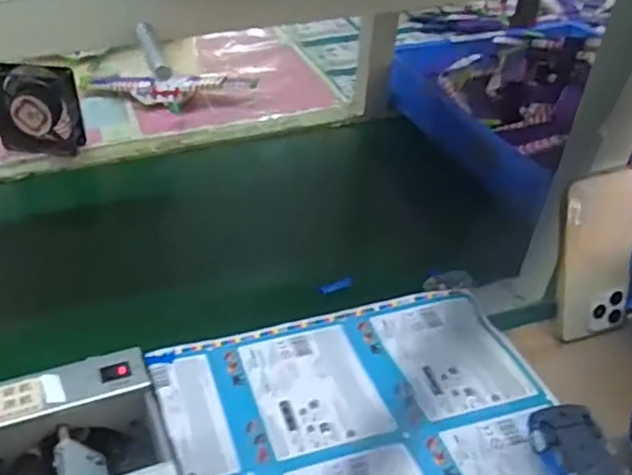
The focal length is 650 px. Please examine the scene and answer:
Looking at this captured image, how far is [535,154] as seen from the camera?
2.734 ft

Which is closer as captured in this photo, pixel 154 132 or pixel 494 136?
pixel 494 136

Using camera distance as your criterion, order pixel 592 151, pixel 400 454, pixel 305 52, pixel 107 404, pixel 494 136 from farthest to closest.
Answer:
pixel 305 52, pixel 494 136, pixel 592 151, pixel 400 454, pixel 107 404

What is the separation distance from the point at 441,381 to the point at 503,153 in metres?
0.367

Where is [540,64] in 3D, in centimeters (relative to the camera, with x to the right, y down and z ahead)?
(33.3, -25.9, 102.6)

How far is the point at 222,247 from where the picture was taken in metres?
1.020

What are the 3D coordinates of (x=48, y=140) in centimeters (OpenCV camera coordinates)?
(-39.1, -14.2, 91.6)

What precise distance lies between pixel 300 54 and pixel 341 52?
78mm

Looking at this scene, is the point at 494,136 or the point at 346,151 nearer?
the point at 494,136

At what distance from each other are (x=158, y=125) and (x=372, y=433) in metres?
0.628

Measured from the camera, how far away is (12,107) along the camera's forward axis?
2.859ft

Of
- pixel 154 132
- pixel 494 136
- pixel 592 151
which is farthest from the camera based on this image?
pixel 154 132

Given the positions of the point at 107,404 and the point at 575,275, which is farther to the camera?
the point at 575,275

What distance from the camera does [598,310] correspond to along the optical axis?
2.231ft

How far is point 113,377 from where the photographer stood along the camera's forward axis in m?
0.418

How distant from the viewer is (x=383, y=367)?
24.61 inches

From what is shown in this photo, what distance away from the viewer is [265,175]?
3.361 feet

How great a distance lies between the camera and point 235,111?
3.413 feet

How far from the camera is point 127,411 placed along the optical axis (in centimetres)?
42.6

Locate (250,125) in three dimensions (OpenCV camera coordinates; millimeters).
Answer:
(-105, -176, 1028)

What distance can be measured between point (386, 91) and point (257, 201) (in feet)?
0.868

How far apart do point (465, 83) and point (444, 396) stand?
522mm

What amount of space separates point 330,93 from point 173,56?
295 millimetres
